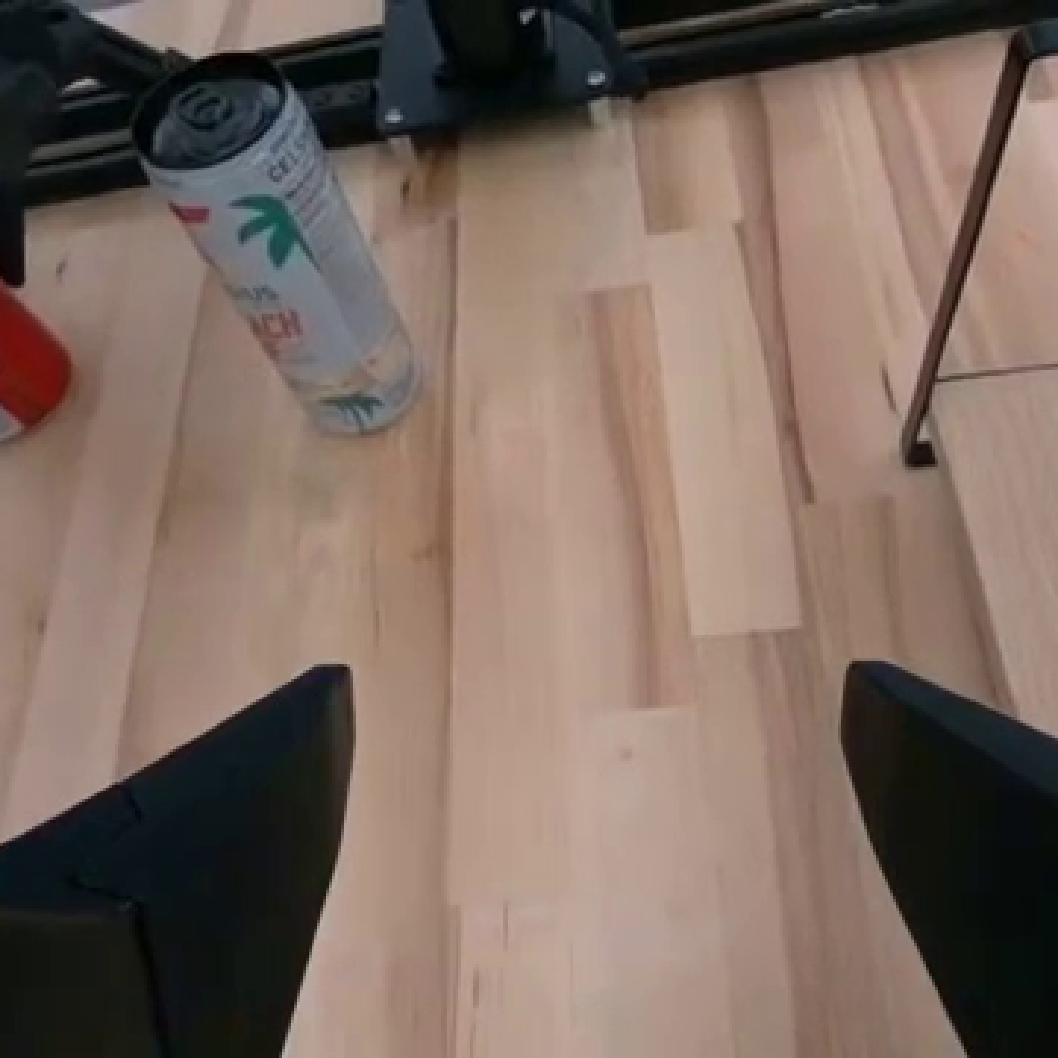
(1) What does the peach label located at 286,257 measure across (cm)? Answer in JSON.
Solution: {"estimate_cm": 5.4}
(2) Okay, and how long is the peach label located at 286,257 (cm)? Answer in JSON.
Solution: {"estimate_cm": 15.9}
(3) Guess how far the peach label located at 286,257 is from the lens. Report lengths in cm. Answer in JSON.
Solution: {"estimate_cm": 33.7}
